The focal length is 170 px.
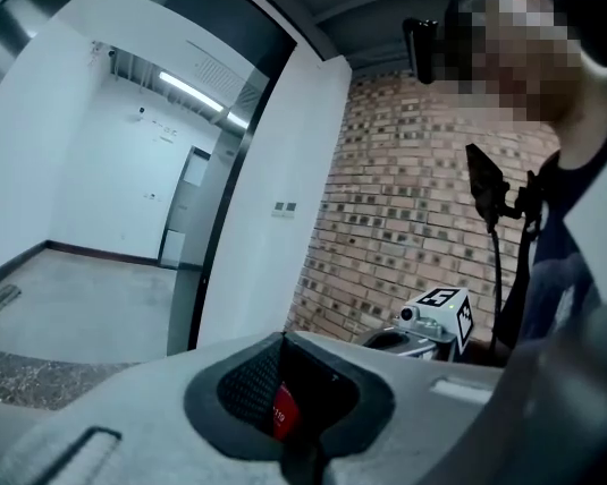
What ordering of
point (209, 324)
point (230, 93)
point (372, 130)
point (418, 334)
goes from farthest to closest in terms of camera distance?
point (230, 93), point (372, 130), point (209, 324), point (418, 334)

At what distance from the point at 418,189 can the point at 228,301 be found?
117.9cm

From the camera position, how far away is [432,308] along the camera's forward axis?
19.3 cm

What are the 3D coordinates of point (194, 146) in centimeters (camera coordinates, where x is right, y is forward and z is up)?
(-225.6, 294.1, 206.9)

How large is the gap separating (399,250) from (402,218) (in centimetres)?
16.3

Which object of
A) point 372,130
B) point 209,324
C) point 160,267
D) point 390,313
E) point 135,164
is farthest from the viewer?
point 160,267

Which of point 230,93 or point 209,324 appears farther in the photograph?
point 230,93

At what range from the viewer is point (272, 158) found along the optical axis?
913mm

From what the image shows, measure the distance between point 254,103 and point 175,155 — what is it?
307.8 cm

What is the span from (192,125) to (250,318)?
402.7 centimetres

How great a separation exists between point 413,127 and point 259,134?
89.0 centimetres

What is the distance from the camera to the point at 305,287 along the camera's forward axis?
3.349 feet

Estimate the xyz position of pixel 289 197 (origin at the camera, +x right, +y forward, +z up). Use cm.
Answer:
(-7.7, 98.0, 26.3)

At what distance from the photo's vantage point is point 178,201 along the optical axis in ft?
9.58

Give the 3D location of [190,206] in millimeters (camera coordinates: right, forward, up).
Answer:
(-2379, 3131, 780)

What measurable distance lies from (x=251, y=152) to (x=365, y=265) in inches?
33.57

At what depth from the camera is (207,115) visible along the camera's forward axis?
2888mm

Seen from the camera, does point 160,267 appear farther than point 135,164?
Yes

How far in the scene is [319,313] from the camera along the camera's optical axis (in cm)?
93.2

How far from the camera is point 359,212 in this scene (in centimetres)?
92.8

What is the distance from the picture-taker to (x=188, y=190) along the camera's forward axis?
305.3 cm

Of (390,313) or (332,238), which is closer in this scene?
(390,313)

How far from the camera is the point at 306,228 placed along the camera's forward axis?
1.05m
